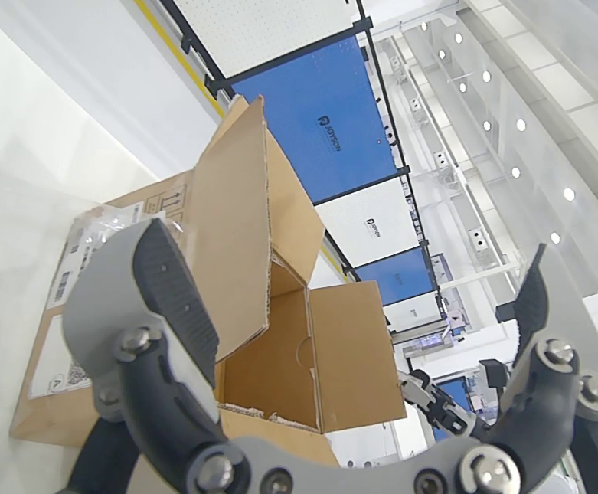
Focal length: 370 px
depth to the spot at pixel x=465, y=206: 7.3 m
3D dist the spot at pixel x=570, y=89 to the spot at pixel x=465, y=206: 2.8 m
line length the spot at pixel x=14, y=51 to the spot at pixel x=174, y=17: 2.1 m
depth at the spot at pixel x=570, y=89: 5.3 m
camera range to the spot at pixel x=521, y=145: 6.5 m
